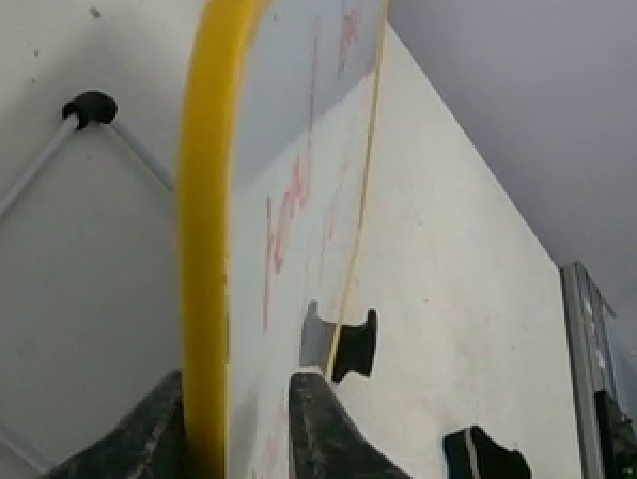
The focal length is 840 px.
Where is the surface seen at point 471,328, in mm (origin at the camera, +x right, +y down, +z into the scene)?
(106, 62, 586)

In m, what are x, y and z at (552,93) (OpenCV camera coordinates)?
(0.221, -0.138, 0.818)

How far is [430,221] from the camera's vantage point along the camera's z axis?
616 mm

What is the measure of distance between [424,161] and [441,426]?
0.252 m

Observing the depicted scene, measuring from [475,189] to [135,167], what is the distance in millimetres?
455

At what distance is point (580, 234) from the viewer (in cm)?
89.8

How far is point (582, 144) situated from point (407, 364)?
45.3 cm

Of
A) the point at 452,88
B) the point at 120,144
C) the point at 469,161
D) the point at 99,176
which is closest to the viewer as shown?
the point at 99,176

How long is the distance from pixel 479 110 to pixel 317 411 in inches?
29.34

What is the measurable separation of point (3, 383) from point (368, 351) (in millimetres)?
191

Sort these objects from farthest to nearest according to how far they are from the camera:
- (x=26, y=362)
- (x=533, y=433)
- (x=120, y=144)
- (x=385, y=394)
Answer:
(x=533, y=433)
(x=385, y=394)
(x=120, y=144)
(x=26, y=362)

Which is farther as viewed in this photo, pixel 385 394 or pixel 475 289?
pixel 475 289

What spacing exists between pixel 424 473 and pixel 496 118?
776mm

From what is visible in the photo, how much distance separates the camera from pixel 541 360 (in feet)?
2.263

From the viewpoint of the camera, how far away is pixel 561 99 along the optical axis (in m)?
0.821

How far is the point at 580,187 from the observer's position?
2.853ft

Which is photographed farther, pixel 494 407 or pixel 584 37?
pixel 584 37

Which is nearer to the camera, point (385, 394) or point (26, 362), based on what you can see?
point (26, 362)

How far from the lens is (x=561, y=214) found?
88.9cm

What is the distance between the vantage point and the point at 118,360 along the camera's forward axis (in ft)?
0.937

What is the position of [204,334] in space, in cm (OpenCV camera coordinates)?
(-1.5, 1.2, 10.7)

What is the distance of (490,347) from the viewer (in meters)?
0.603

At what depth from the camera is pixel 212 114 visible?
96 millimetres
